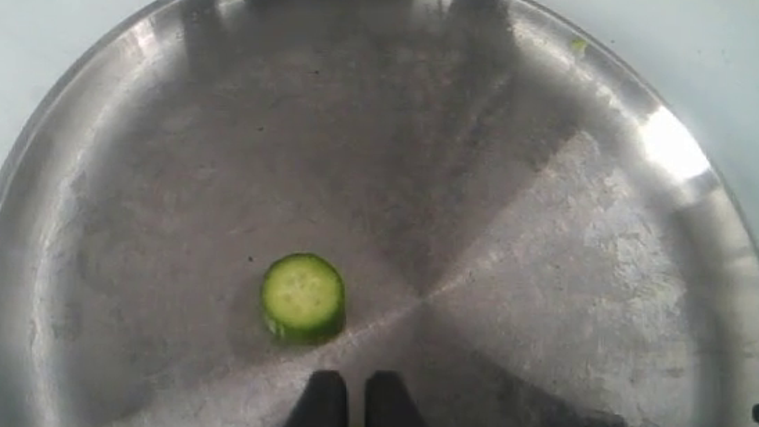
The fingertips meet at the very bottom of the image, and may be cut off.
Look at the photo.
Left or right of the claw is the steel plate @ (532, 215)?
right
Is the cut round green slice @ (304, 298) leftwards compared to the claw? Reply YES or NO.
YES
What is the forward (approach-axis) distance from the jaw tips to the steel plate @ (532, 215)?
13.9 cm
